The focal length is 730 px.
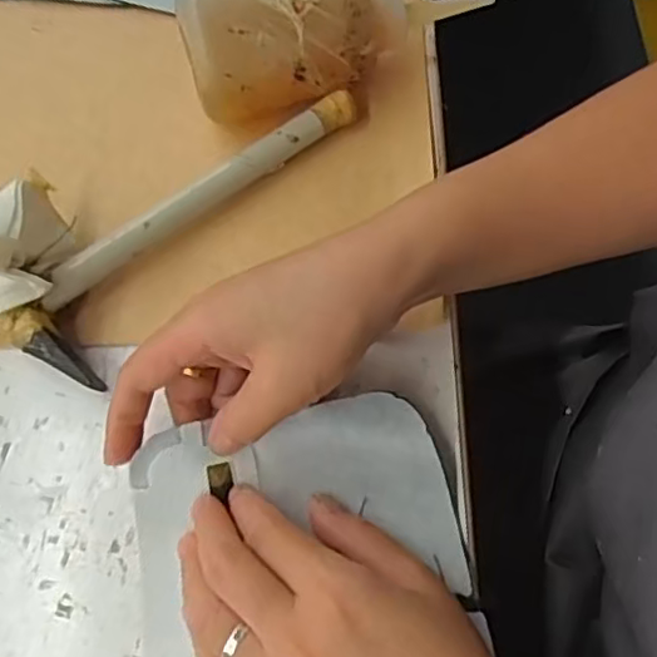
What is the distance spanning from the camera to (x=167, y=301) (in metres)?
0.35

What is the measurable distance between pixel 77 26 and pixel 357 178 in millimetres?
187

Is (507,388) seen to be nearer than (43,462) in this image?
No

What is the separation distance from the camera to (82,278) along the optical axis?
0.34 metres

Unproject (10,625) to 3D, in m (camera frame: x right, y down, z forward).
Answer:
(-0.124, 0.116, 0.305)

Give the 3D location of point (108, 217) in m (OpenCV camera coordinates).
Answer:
(-0.111, -0.057, 0.378)

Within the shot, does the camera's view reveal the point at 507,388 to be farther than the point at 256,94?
Yes

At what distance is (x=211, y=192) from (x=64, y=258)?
0.07m

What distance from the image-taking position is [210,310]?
27.8cm

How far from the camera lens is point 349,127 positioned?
38.3 cm

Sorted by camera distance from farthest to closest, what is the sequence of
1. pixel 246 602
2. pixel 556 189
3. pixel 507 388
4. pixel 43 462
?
pixel 507 388, pixel 43 462, pixel 556 189, pixel 246 602

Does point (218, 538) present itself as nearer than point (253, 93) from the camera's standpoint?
Yes

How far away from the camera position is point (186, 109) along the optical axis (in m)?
0.39

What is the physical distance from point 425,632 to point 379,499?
6.5 centimetres

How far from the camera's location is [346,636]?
248mm

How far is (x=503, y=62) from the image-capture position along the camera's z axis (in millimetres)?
1440

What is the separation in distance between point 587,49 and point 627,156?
1.30 metres

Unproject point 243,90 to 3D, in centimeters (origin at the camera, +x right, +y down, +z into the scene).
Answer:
(-4.1, -11.6, 35.4)

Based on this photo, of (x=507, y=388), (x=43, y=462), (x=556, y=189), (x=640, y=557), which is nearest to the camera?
(x=640, y=557)

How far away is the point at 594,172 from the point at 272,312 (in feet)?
0.48

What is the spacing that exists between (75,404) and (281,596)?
138mm

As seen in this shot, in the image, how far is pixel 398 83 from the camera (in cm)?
39.3

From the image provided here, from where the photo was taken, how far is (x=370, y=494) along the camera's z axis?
12.22 inches
